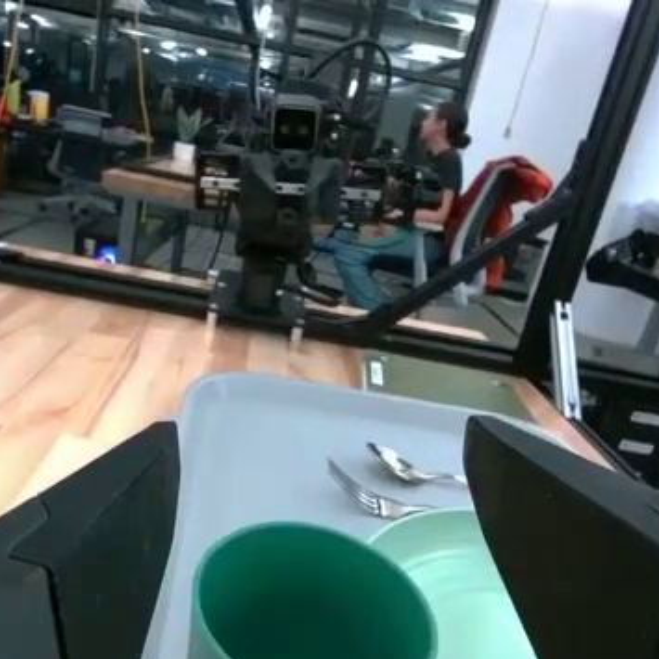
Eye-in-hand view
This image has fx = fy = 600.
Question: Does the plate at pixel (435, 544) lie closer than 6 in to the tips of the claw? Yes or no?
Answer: No

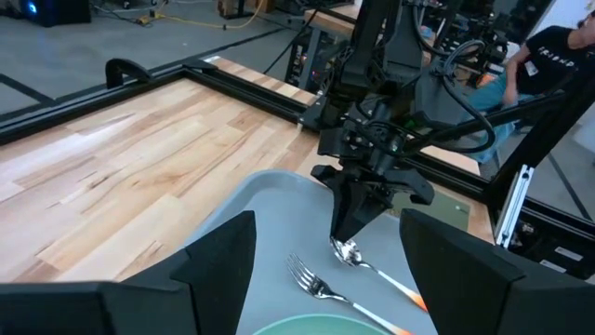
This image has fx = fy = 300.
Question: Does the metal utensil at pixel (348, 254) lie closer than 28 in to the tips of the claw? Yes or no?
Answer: Yes

